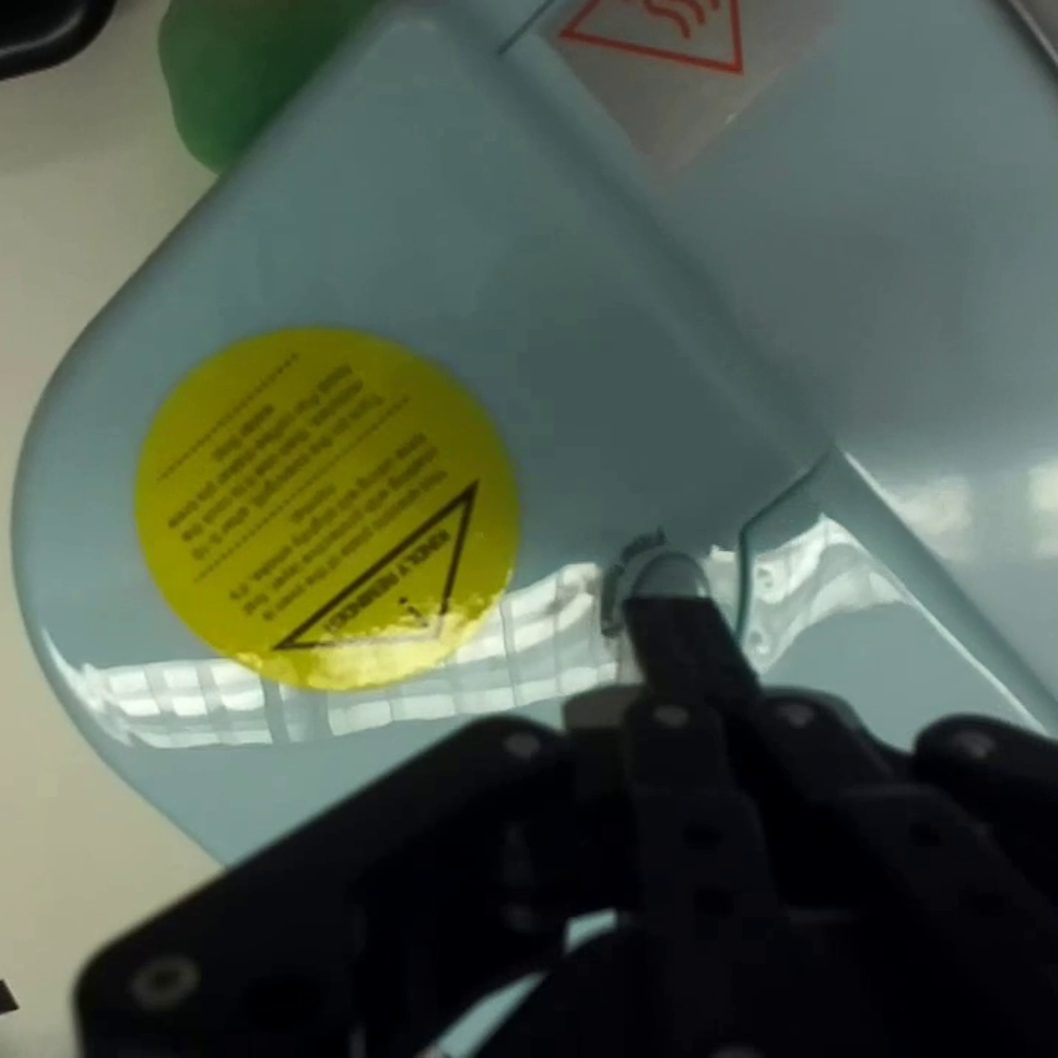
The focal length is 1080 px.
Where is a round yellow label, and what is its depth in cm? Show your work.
Location: (329, 506)
Edges: (135, 509), (519, 509)
Size in the image = 519 - 135 = 384 px
Real size ~ 6.4 cm
Distance from the camera = focal length * real size / size in the image = 1080 * 6.4 / 384 = 18.0 cm
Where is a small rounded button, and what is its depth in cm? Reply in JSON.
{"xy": [666, 579], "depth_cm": 17.9}
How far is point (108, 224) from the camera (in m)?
0.371
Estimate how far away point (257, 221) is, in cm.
16.4
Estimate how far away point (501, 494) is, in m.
0.178
